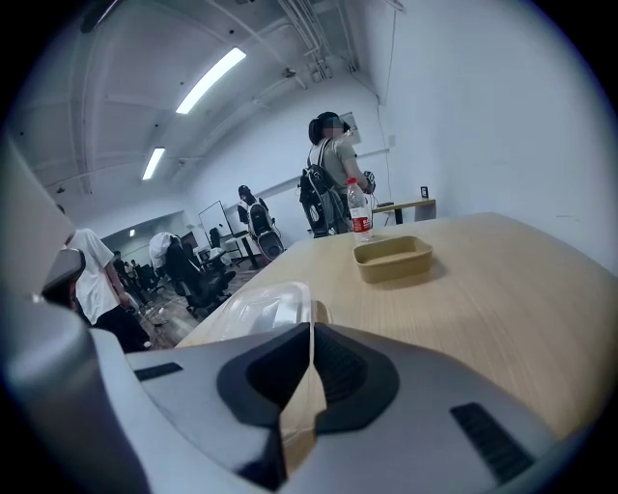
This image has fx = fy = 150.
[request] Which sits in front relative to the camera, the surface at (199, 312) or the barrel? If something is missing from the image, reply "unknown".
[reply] unknown
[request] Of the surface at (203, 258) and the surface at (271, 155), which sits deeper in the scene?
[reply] the surface at (203, 258)
